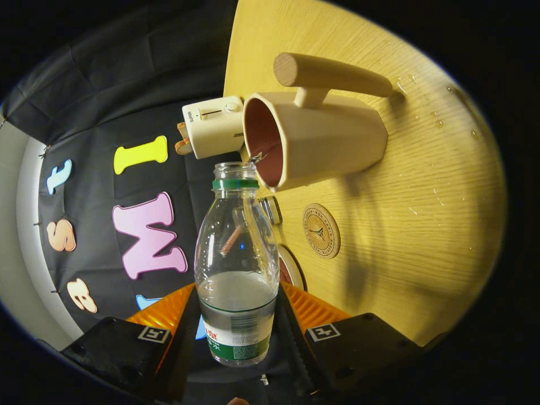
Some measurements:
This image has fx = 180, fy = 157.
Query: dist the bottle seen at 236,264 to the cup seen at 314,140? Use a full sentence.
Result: The straight-line distance between the bottle seen at 236,264 and the cup seen at 314,140 is 9.4 centimetres.
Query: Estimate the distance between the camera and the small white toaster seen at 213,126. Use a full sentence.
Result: The range from the camera to the small white toaster seen at 213,126 is 39.2 centimetres.
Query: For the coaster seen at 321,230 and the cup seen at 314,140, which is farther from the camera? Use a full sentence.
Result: Between the coaster seen at 321,230 and the cup seen at 314,140, the greater distance from the camera belongs to the coaster.
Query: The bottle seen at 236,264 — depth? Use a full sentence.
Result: From where the picture was taken, the bottle seen at 236,264 is about 10.0 centimetres away.
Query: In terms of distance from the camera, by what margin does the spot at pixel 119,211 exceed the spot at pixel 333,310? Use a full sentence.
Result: From the camera, the spot at pixel 119,211 is more distant than the spot at pixel 333,310 by 51.4 centimetres.
